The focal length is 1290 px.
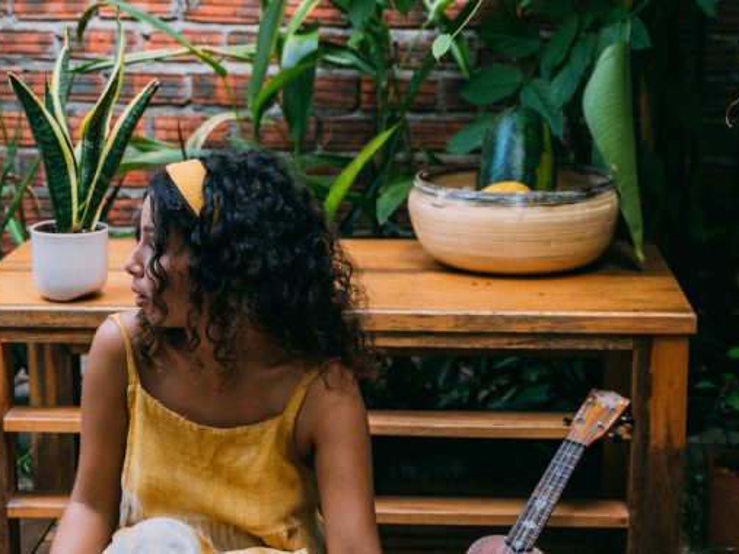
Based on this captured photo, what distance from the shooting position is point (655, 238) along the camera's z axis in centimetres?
271

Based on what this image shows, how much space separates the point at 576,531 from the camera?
8.23 ft

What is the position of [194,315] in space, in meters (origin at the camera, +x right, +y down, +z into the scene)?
(-0.21, 0.05, 1.54)

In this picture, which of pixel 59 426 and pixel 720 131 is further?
pixel 720 131

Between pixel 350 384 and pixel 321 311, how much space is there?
104mm

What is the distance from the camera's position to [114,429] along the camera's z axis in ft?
5.52

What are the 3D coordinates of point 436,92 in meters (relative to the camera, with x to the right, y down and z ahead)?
(0.15, -0.42, 2.93)

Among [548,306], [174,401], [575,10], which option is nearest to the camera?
[174,401]

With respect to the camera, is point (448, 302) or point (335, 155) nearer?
point (448, 302)

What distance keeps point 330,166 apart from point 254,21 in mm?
368

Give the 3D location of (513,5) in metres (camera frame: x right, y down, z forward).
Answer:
(0.28, -0.53, 2.51)

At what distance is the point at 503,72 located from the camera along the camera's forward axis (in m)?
2.37

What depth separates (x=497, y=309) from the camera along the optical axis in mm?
2006

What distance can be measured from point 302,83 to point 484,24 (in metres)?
0.39

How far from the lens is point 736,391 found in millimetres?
2416

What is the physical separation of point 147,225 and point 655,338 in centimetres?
86

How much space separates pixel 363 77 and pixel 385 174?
0.35 metres

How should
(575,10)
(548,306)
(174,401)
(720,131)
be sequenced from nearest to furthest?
(174,401)
(548,306)
(575,10)
(720,131)

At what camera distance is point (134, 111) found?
6.88 ft

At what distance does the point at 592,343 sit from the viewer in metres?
2.02

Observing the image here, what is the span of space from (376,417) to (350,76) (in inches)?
41.7

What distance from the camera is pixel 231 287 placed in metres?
1.51
